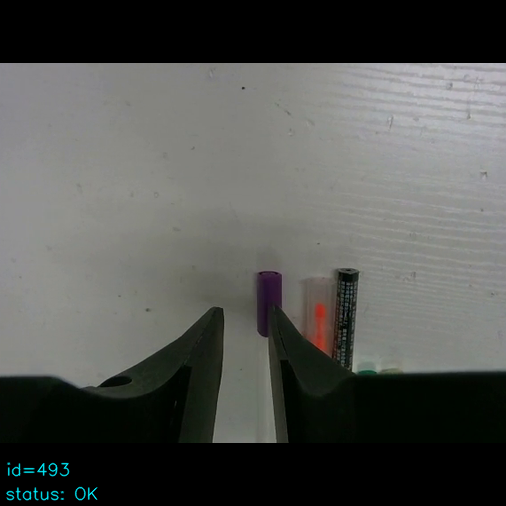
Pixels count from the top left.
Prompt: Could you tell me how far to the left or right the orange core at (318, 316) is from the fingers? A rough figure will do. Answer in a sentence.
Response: The horizontal offset in the image from the tool tip to the orange core at (318, 316) is 3 centimetres to the right.

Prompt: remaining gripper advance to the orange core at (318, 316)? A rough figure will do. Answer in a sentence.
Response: The axial distance from the jaws to the orange core at (318, 316) is 1 centimetre.

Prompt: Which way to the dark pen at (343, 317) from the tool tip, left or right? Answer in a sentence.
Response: In this image, the dark pen at (343, 317) sits on the gripper's right.

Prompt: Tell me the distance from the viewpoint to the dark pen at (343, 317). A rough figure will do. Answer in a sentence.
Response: The depth at the dark pen at (343, 317) is 16 centimetres.

